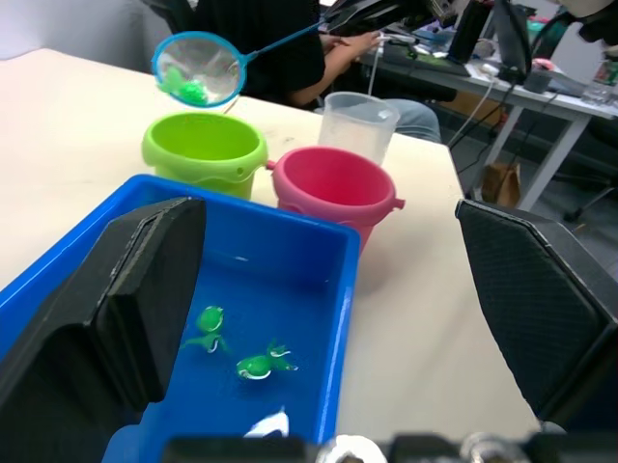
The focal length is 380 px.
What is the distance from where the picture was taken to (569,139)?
1063 mm

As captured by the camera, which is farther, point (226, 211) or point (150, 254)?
point (226, 211)

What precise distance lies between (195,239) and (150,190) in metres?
0.226

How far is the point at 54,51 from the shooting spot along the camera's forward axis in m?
0.677

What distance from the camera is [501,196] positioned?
1.755 m

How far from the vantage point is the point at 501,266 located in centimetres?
7.7

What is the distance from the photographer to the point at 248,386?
0.731ft

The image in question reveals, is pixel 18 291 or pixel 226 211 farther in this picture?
pixel 226 211

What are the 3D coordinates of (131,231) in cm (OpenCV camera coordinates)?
(-3.1, 0.0, 6.7)

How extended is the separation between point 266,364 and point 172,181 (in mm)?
157

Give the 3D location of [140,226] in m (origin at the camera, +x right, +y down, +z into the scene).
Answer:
(-0.030, -0.001, 0.068)

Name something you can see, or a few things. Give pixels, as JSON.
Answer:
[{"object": "person", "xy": [260, 40]}]

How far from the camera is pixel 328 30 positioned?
0.315 metres

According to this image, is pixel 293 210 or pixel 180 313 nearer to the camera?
pixel 180 313

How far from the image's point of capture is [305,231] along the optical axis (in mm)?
281

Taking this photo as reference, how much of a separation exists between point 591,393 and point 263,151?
0.292 m

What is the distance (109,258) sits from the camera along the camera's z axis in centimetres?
6.1

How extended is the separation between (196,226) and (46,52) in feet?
2.613
